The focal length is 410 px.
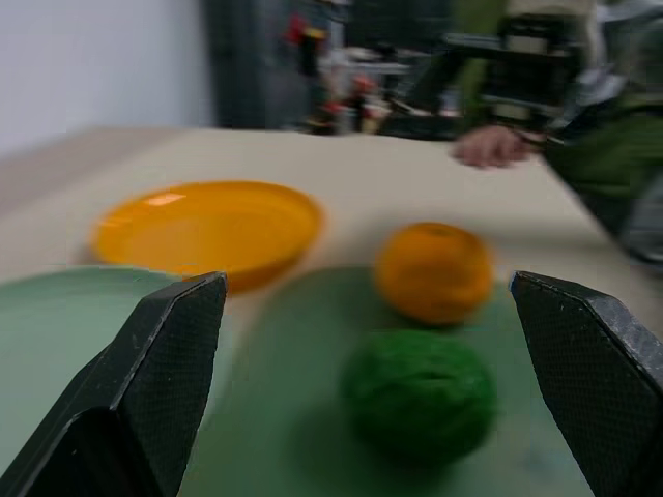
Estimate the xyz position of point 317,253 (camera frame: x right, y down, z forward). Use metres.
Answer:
(-0.012, 0.002, 0.353)

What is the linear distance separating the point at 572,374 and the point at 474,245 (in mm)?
185

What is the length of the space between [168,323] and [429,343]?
0.426 feet

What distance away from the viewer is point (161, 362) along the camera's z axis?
6.7 cm

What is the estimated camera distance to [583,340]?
2.86 inches

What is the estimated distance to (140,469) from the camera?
6.1 centimetres

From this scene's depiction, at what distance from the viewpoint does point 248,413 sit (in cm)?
20.7

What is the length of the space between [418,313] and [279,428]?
0.338 feet

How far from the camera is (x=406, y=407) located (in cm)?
15.6

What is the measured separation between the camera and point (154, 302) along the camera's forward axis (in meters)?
0.074

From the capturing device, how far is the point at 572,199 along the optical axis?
469 millimetres

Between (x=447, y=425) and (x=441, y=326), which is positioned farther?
(x=441, y=326)

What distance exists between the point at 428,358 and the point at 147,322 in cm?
12.4

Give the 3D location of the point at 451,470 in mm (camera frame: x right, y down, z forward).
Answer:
(53, 97, 178)

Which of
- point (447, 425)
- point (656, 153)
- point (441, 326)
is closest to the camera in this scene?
point (447, 425)

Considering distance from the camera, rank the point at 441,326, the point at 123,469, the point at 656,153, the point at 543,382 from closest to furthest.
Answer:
the point at 123,469 < the point at 543,382 < the point at 441,326 < the point at 656,153

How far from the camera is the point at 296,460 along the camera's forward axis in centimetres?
18.5

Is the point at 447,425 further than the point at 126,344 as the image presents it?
Yes

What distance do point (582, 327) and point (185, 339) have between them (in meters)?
0.073

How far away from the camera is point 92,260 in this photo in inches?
13.48

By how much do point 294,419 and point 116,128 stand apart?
0.768m

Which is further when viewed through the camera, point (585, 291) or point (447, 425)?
point (447, 425)

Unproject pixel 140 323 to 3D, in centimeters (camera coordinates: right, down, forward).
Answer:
(-3.3, 1.3, 6.9)
